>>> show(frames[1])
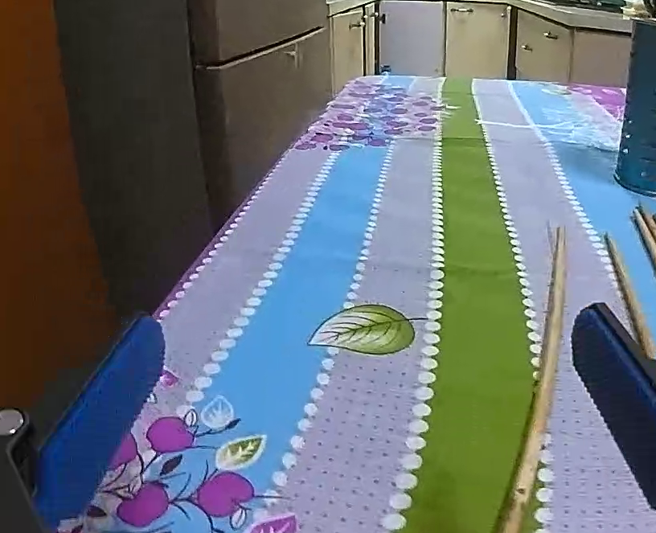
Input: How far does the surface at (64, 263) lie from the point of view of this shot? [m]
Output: About 0.750 metres
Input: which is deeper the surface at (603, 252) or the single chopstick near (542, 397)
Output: The surface at (603, 252)
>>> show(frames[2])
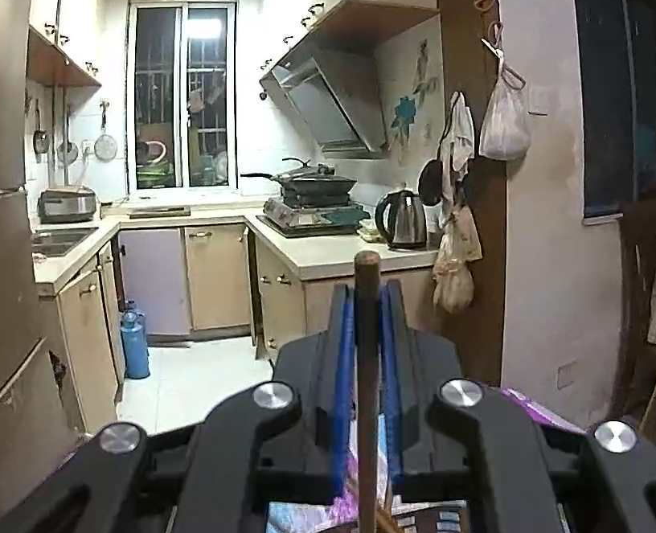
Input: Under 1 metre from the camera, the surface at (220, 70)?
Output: Nope
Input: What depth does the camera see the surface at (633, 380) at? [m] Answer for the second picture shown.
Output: About 1.683 metres
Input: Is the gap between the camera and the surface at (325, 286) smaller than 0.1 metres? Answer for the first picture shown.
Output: Nope
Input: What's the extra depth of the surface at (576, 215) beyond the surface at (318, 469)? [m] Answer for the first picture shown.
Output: About 0.146 metres
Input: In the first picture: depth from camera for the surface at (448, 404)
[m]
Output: About 0.194 metres
